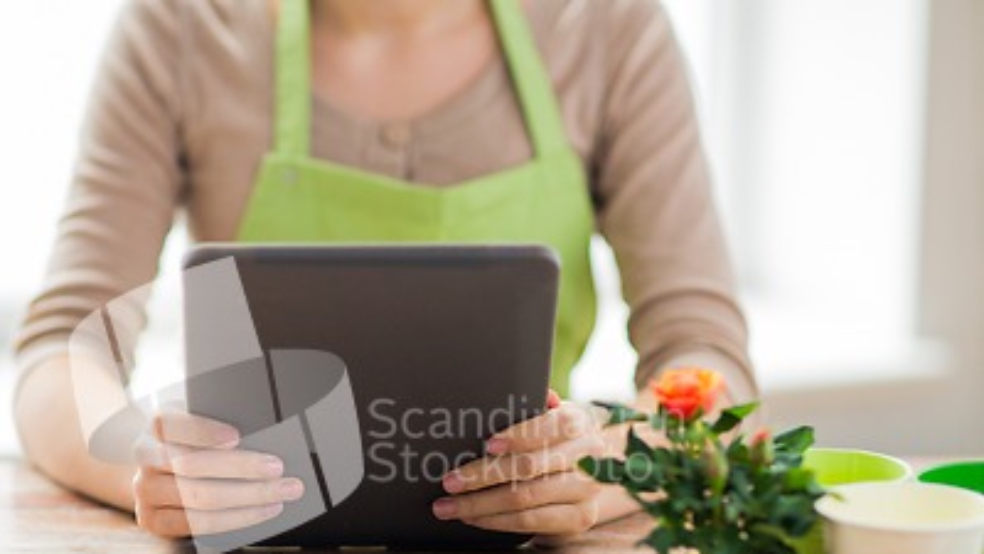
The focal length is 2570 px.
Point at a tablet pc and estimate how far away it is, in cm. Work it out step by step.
Pixel: (370, 373)
Opposite edges: (188, 387), (547, 358)
Size in pixels = sqrt((547 - 188)**2 + (387 - 358)**2) = 360 px
True size ~ 23.5 cm
Depth = focal length * true size / size in pixels = 2570 * 23.5 / 360 = 167.8 cm
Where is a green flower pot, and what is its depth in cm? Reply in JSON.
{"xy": [813, 547], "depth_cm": 151.3}
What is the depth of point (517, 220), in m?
2.236
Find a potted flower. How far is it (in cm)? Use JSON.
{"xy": [717, 508], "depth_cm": 145.8}
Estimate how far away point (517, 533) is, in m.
1.774
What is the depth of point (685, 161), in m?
2.206
